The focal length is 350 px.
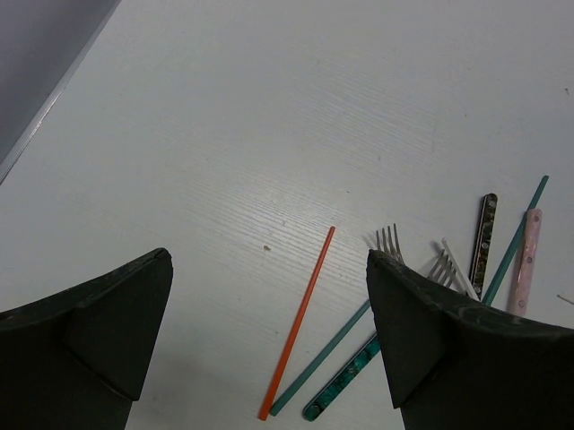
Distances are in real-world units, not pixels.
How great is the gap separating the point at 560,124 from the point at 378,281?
0.420 meters

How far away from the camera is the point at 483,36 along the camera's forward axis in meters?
0.416

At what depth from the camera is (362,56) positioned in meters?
0.392

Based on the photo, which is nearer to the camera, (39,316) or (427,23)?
(39,316)

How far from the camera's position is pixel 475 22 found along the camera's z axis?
0.418m

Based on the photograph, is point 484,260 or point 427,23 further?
point 427,23

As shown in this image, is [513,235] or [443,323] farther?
[513,235]

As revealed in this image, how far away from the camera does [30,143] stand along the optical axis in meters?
0.338

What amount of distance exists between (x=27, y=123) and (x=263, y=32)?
260 mm

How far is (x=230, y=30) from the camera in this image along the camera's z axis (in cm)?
38.2

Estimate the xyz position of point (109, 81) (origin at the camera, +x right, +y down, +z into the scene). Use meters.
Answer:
(-0.174, -0.140, 0.357)

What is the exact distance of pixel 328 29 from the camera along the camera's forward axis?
395mm

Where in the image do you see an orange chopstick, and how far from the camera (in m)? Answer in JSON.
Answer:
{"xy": [299, 318], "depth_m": 0.330}

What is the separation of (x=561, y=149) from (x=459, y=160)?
129 mm

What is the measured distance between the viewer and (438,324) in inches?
3.16

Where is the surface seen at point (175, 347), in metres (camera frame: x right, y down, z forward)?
(-0.094, 0.116, 0.315)

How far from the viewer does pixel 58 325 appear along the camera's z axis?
75mm

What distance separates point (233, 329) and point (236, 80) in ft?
0.829
